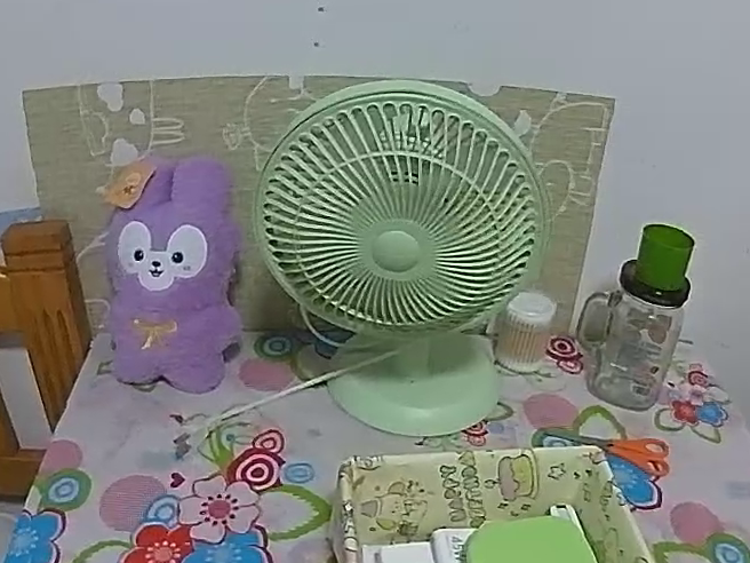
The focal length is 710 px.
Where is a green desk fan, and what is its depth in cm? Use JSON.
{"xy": [396, 209], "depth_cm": 47.1}
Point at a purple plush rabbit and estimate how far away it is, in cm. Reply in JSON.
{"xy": [174, 246], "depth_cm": 63.6}
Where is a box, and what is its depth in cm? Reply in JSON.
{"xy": [390, 499], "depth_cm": 50.3}
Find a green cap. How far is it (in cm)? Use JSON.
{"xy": [663, 256], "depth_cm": 59.1}
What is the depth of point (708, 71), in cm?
60.9
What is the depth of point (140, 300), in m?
0.643
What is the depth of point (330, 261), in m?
0.509
